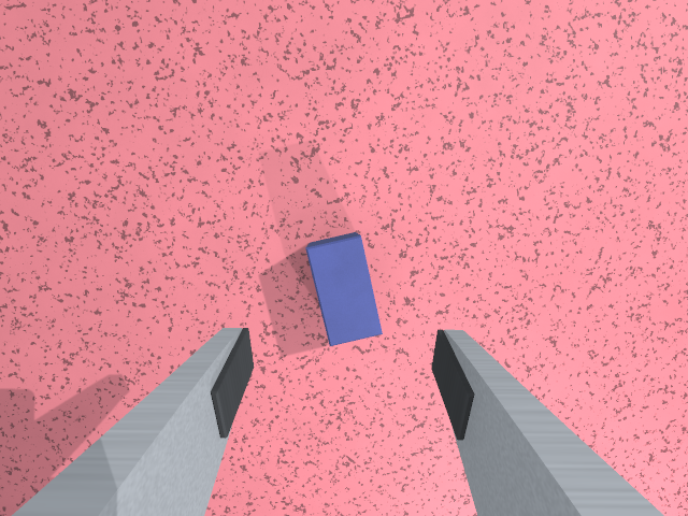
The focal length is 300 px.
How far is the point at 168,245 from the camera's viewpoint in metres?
0.23

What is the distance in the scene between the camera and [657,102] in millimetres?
236

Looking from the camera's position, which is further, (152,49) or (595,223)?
(595,223)

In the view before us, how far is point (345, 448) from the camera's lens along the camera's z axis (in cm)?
26.4

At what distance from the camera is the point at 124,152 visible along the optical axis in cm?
22.3

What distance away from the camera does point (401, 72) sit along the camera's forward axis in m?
0.22

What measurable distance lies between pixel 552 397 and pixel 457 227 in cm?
17.4

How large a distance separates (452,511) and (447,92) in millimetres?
358

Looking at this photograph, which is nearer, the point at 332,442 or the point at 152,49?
the point at 152,49

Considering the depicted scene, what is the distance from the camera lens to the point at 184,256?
0.23 m

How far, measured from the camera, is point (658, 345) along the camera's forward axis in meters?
0.26

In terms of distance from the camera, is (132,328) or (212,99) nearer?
(212,99)

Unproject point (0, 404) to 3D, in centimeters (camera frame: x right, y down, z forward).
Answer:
(-27.6, 11.8, 24.5)

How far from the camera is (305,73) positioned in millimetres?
222

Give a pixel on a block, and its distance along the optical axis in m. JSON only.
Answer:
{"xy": [344, 288], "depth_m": 0.199}

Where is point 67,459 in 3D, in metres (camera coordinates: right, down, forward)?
(-0.230, 0.168, 0.254)

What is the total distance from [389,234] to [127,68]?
0.22 meters

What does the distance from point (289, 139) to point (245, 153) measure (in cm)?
3.4
